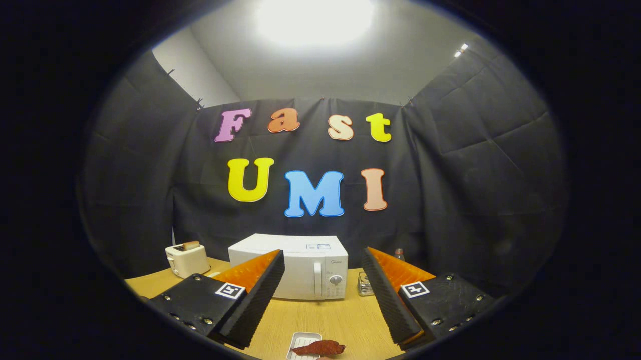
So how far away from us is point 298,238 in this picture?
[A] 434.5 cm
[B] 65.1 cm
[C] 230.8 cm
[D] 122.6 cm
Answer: [B] 65.1 cm
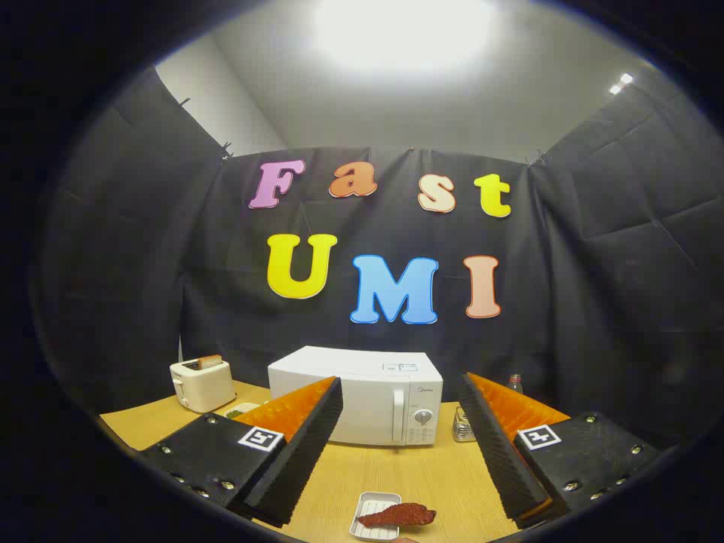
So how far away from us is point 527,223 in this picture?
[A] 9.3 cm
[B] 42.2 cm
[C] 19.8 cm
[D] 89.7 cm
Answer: [D] 89.7 cm
